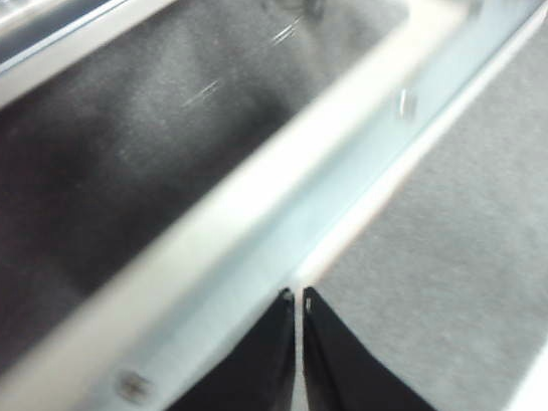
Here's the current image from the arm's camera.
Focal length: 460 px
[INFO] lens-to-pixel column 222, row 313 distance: 20.2 cm
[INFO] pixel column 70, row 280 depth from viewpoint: 22.9 cm
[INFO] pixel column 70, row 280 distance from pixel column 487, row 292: 22.5 cm
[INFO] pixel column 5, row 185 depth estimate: 24.2 cm
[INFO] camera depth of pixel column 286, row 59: 27.3 cm
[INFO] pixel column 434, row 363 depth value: 24.5 cm
